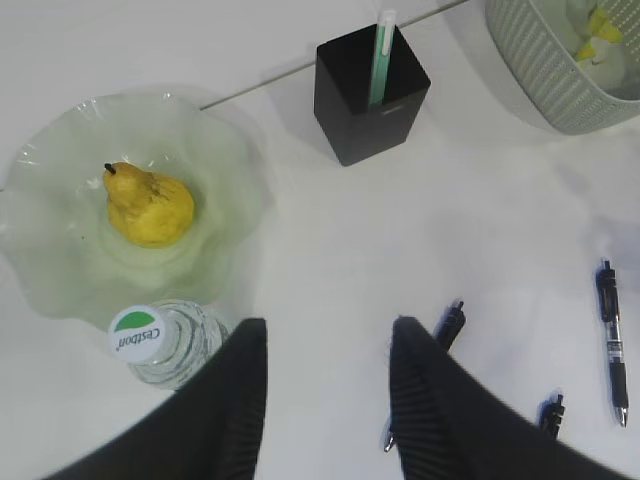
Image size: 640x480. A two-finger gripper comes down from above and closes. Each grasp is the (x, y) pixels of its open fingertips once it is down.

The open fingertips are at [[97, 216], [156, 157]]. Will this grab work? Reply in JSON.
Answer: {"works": true}

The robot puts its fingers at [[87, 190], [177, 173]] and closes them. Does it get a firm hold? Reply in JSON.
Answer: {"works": true}

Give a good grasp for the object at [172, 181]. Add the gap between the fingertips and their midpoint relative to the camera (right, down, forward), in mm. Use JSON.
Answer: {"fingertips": [[90, 199], [193, 187]], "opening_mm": 83, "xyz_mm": [-149, -25, 412]}

